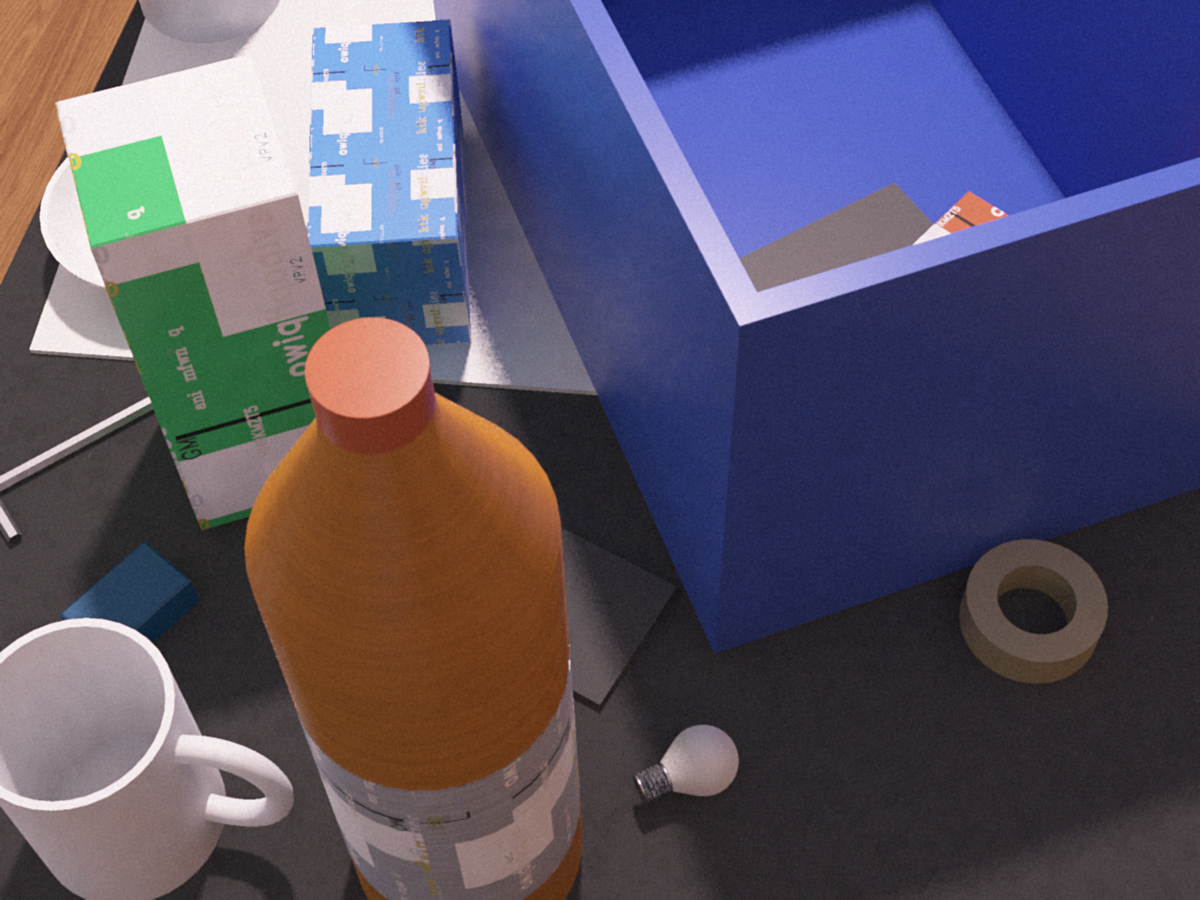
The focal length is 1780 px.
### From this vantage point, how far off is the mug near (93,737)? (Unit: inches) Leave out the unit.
27.8

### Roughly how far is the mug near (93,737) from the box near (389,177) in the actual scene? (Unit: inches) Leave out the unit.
10.5

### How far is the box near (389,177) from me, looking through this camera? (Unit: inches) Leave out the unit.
30.6

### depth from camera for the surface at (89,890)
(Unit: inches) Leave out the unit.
26.3

